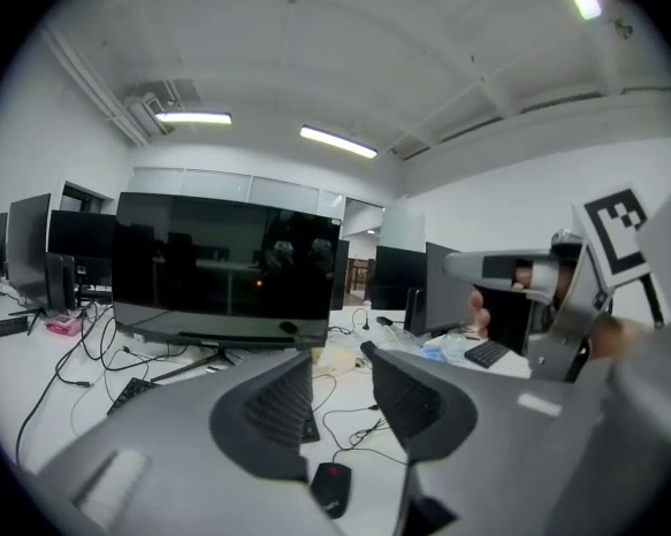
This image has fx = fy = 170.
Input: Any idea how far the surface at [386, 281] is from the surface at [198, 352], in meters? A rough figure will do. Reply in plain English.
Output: Around 0.9 metres.
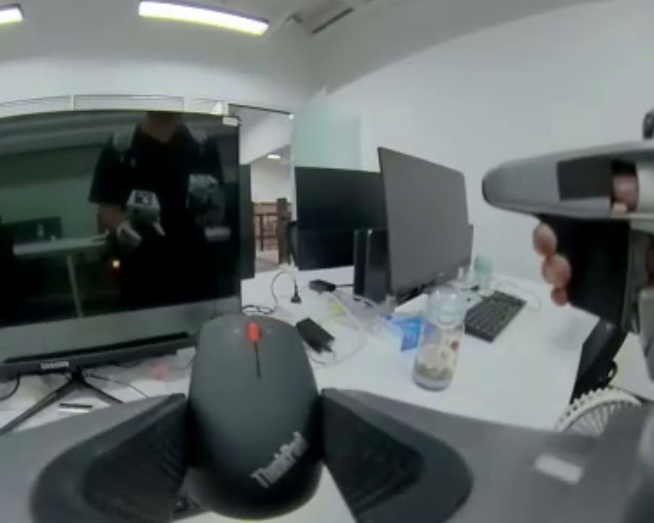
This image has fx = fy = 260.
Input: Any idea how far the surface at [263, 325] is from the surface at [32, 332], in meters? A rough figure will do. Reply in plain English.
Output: Around 0.4 metres.
